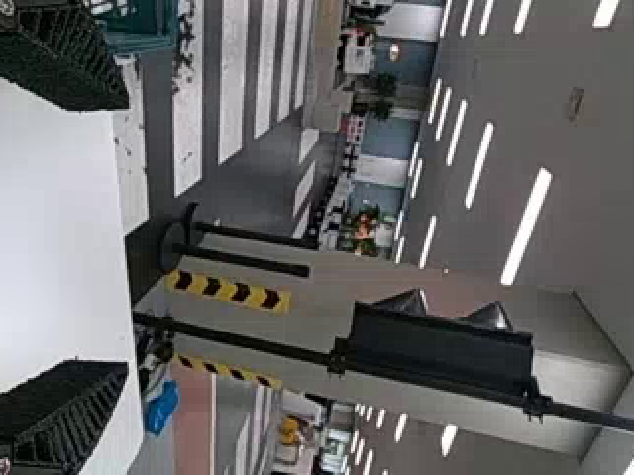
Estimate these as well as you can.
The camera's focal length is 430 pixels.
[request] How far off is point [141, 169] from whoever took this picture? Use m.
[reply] It's roughly 2.13 metres from the lens.
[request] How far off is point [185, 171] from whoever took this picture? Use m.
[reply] It's roughly 2.65 metres from the lens.
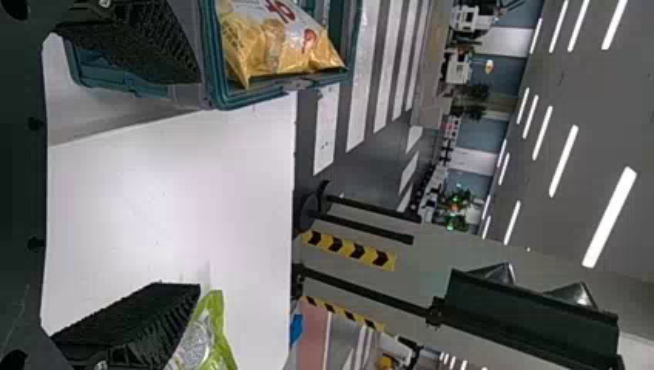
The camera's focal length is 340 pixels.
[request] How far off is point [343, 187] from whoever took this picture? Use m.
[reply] It's roughly 3.56 metres from the lens.
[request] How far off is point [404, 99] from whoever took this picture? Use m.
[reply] It's roughly 5.51 metres from the lens.
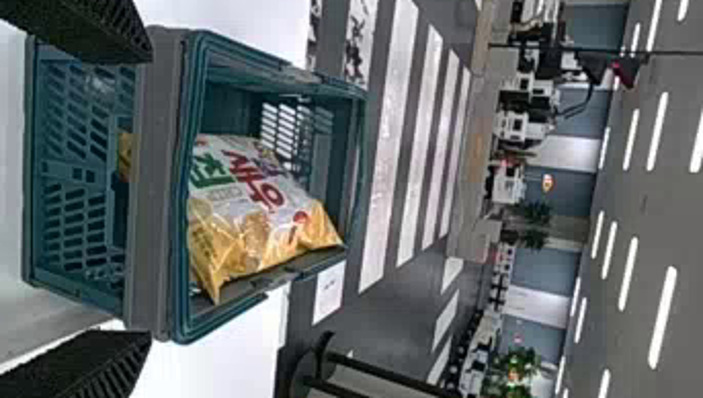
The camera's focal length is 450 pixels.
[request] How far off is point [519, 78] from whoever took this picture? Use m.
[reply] It's roughly 8.43 metres from the lens.
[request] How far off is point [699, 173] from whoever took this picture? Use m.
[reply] It's roughly 5.24 metres from the lens.
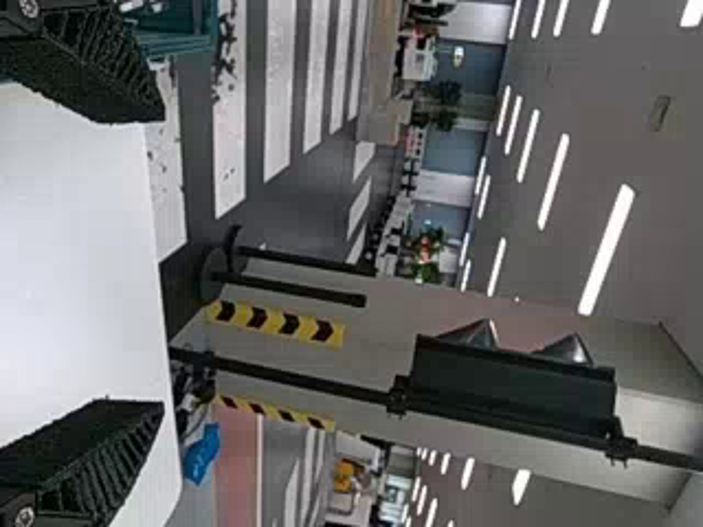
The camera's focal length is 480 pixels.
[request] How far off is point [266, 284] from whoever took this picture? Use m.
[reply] It's roughly 2.53 metres from the lens.
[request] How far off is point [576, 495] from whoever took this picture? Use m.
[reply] It's roughly 3.82 metres from the lens.
